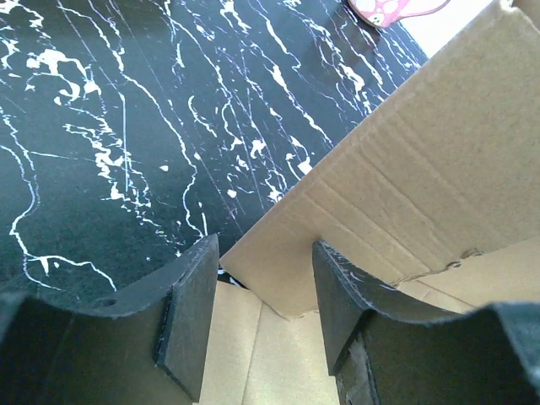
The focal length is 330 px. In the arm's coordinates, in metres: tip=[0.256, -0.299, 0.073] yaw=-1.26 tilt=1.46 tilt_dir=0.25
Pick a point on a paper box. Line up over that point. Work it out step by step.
Paper box: at (422, 169)
Going straight down, the gripper lands at: (216, 289)
Error right in the image: about 0.027 m
Error up in the image: about 0.009 m
Image right, in the arm's axes = (cos(yaw), sin(yaw)) = (cos(-1.26), sin(-1.26)) = (0.306, -0.952)
Image up, in the arm's axes = (-sin(yaw), cos(yaw)) = (0.952, 0.306)
Move = error right * image right + error up * image up = 0.027 * (0.306, -0.952) + 0.009 * (0.952, 0.306) = (0.017, -0.023) m
Target = tip + move = (0.256, -0.299) + (0.017, -0.023) = (0.273, -0.322) m
Distance to move = sqrt(0.017^2 + (-0.023)^2) = 0.029 m
Lined up to begin with (within 0.02 m)? 0.029 >= 0.02, so no
